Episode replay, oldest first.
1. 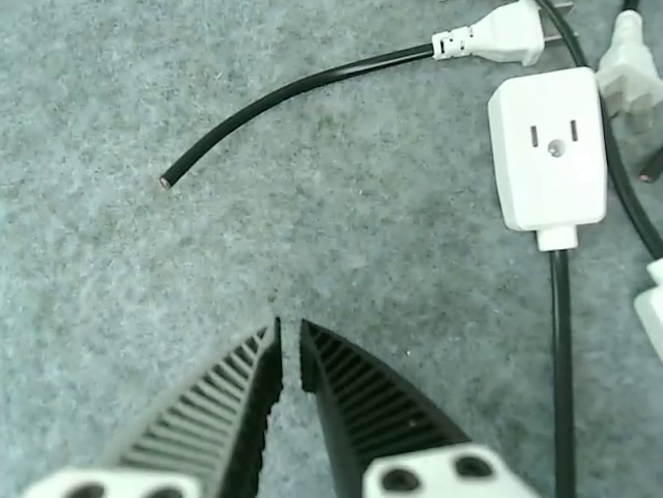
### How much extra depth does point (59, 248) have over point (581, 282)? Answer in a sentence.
The extra depth of point (59, 248) over point (581, 282) is 3.1 cm.

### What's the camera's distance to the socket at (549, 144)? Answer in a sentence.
The distance between the camera and the socket at (549, 144) comes out to 15.0 cm.

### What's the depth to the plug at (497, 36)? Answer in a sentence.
In this image, the depth of the plug at (497, 36) is roughly 17.7 cm.

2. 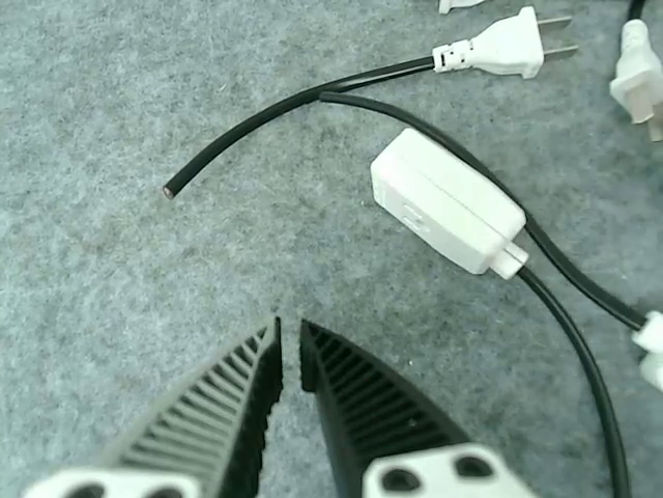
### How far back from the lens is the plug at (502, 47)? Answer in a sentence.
The plug at (502, 47) sits 17.9 cm from the camera.

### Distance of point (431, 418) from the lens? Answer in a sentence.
Point (431, 418) appears at a camera distance of 8.8 cm.

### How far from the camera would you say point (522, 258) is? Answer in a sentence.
In this image, the depth of point (522, 258) is roughly 15.6 cm.

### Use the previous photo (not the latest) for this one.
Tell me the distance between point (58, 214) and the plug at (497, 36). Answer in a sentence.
The real-world distance between point (58, 214) and the plug at (497, 36) is approximately 18.9 cm.

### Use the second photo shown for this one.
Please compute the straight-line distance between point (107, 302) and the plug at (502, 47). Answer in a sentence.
Point (107, 302) and the plug at (502, 47) sit about 18.1 cm from each other.

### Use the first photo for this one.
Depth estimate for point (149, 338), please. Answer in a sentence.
Point (149, 338) sits 17.5 cm from the camera.

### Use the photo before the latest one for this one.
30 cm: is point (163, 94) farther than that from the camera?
no

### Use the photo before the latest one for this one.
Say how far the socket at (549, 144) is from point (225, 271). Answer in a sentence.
As the crow flies, the socket at (549, 144) to point (225, 271) is 12.1 cm.

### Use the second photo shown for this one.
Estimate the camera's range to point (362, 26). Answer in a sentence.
The camera is separated from point (362, 26) by 20.5 cm.

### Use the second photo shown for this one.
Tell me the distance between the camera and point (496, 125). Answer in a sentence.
Along the camera's viewing axis, point (496, 125) is 18.2 cm out.

